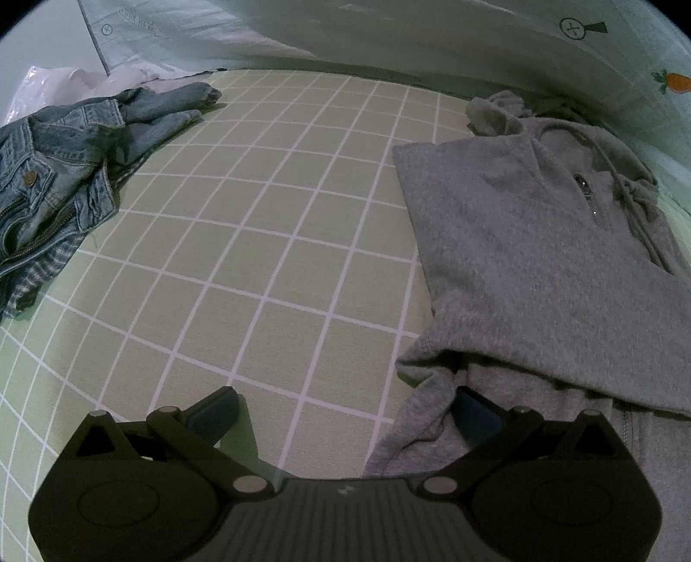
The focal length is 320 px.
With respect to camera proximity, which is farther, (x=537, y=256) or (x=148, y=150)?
(x=148, y=150)

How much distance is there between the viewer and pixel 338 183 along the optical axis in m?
0.223

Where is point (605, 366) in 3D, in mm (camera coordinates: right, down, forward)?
(144, 32, 133)

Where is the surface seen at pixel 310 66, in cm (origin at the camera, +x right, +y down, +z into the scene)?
(-4.7, -32.1, 33.4)

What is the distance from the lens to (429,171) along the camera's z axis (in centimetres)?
21.2

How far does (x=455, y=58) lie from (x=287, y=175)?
0.830 ft

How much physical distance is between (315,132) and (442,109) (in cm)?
15.1

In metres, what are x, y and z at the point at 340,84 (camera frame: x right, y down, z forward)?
(-0.008, -0.269, 0.317)

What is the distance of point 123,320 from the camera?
0.166m

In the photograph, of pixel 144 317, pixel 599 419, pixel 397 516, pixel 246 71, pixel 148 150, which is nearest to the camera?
pixel 397 516

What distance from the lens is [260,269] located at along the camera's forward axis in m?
0.185

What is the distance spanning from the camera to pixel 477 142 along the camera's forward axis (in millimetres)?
231

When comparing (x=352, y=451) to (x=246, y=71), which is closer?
(x=352, y=451)

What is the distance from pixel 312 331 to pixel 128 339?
114 mm

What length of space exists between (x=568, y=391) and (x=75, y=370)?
288mm

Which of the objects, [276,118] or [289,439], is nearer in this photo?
[289,439]

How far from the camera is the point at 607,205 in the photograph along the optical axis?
21.2 cm

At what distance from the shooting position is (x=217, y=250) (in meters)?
0.192

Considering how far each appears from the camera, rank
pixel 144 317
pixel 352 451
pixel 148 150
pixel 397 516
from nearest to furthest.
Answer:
pixel 397 516 → pixel 352 451 → pixel 144 317 → pixel 148 150

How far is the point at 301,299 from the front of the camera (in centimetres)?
17.6

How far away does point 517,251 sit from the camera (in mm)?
173

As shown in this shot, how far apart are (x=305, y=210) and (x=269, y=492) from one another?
0.185m

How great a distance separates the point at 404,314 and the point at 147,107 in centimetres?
37.1
